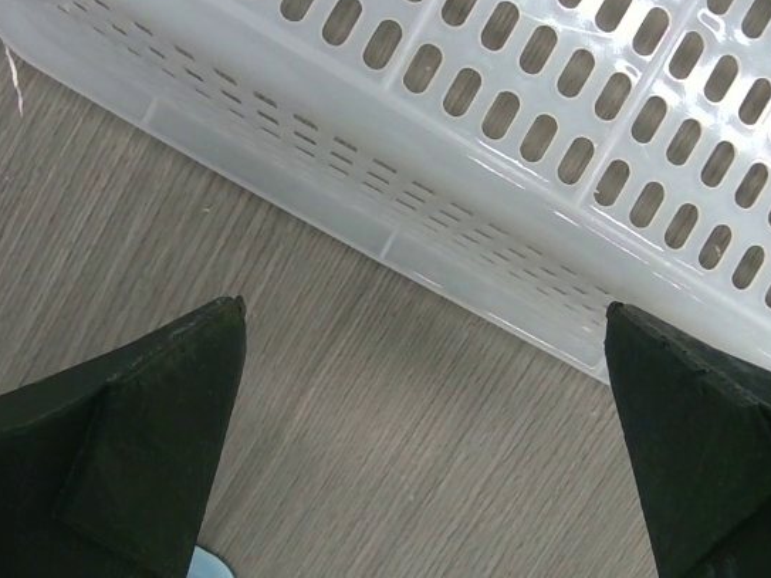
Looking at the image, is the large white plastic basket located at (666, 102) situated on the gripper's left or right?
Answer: right
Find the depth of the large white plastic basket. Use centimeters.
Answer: 13.2 centimetres
